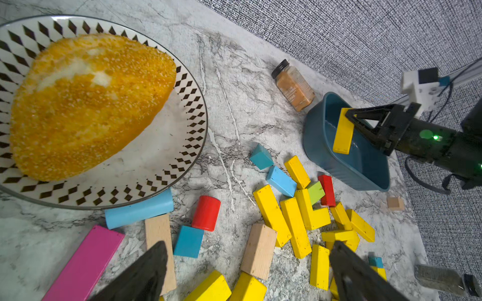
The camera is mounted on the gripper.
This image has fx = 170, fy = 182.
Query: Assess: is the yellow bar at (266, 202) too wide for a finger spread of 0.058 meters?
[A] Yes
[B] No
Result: B
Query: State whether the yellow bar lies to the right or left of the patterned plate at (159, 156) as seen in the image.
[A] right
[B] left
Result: A
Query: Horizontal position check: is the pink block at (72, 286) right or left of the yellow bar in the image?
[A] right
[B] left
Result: B
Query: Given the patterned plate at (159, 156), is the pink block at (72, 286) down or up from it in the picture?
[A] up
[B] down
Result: B
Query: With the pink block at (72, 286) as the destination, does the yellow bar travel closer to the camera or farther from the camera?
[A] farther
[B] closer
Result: B
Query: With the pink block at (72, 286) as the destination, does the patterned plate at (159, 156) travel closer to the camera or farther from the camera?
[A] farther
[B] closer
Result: B
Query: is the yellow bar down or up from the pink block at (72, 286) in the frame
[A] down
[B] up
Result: B
